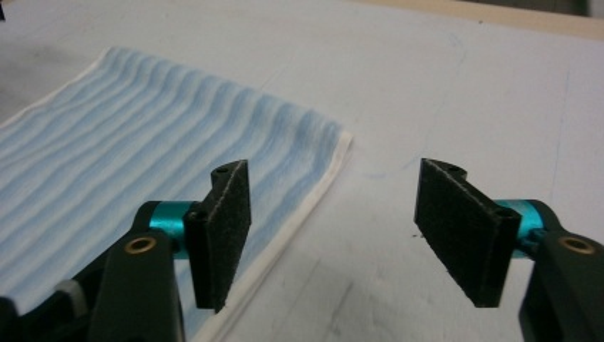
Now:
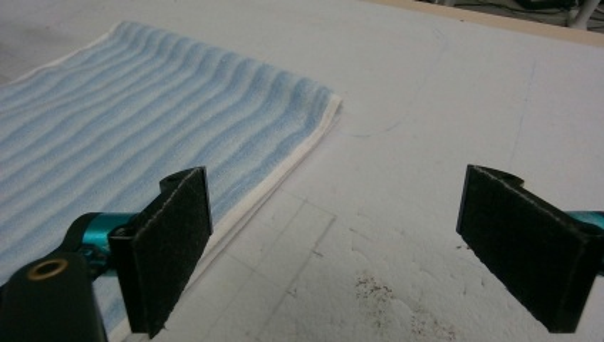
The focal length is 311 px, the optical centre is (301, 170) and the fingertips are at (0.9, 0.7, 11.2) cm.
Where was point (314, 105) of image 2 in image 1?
[322, 144]
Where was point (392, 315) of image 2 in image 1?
out of view
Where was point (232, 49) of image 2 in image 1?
[229, 75]
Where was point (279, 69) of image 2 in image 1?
[281, 100]
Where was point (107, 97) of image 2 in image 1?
[99, 141]
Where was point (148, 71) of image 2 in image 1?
[141, 107]
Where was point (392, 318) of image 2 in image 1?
out of view
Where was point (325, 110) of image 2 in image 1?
[334, 151]
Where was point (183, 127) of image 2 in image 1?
[180, 176]
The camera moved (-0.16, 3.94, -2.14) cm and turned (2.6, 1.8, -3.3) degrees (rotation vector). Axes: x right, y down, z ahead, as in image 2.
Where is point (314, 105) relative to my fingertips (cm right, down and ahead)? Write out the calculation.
Match in image 1: (322, 144)
Lens distortion: small
Corrected for the turn = (322, 144) rotated by (-2.6, -1.8, 3.3) degrees = (313, 159)
Disparity in y = 159 - 105 = 54 px
Pixels from centre = 159 - 170 = -11 px
Depth = (focal length · move down - pixels from centre · move ahead) / disparity = (311 · 3.94 - (-11) · (-2.14)) / 54 = (1225.34 - 23.54) / 54 = 1201.8 / 54 = 22.3 cm
Right of the camera = (x - centre x) · depth / focal length = (314 - 301) · 22.3 / 311 = 0.9 cm
Down from the camera = (y - centre y) · depth / focal length = (105 - 170) · 22.3 / 311 = -4.7 cm
Offset = (right, down, depth) - fingertips = (0.9, -4.7, 22.3) - (0.9, 0.7, 11.2) = (0.0, -5.4, 11.1) cm
Between the fingers? no
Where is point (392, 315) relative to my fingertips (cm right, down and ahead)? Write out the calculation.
Match in image 1: out of view, so can't triangulate
Estimated depth ≈ 13.6 cm
Right of the camera = (x - centre x) · depth / focal length = (392 - 301) · 13.6 / 311 = 4.0 cm
Down from the camera = (y - centre y) · depth / focal length = (315 - 170) · 13.6 / 311 = 6.3 cm
Offset = (right, down, depth) - fingertips = (4.0, 6.3, 13.6) - (0.9, 0.7, 11.2) = (3.1, 5.6, 2.4) cm
Between the fingers? no
